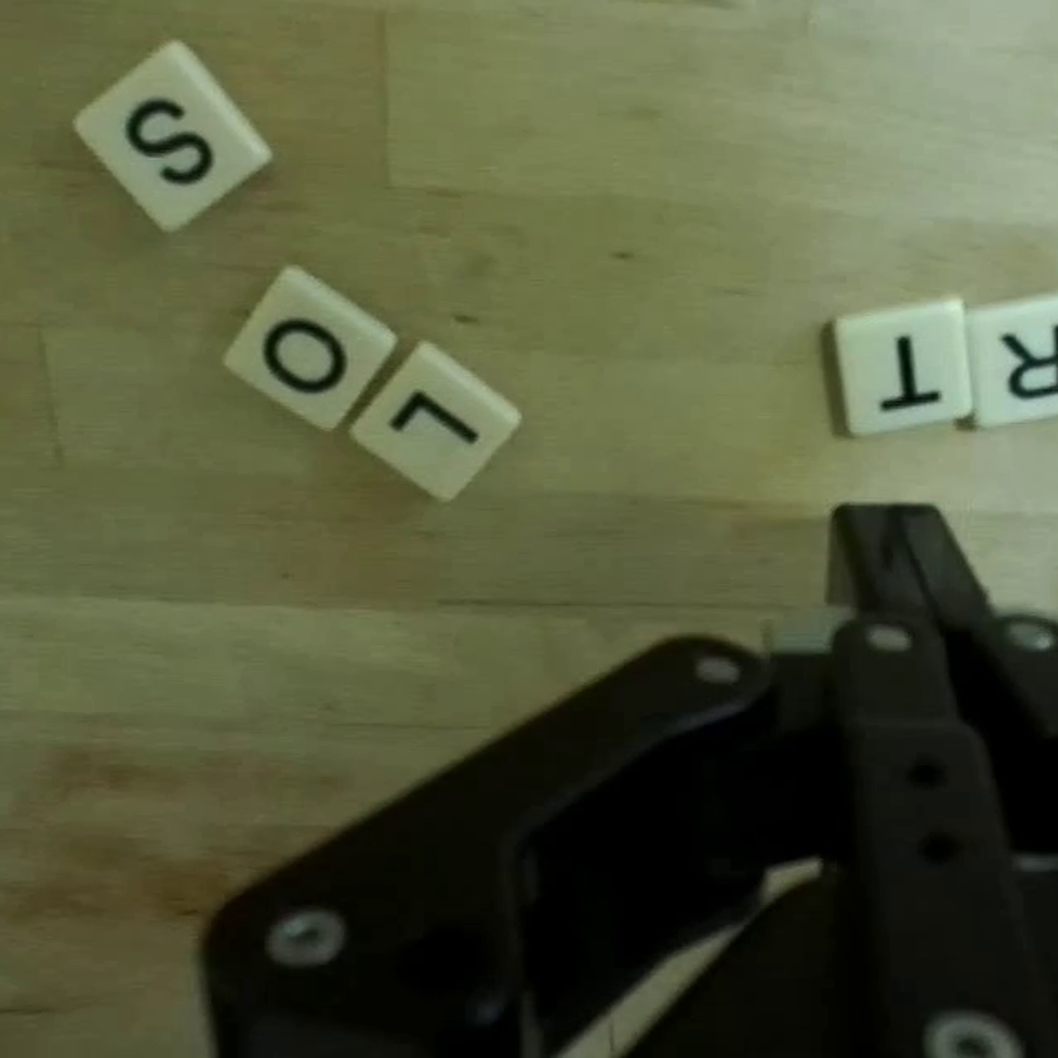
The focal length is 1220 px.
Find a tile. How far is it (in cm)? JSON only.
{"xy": [165, 132], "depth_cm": 16.2}
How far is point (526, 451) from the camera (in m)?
0.188
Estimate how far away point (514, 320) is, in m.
0.179
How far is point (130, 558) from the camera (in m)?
0.194
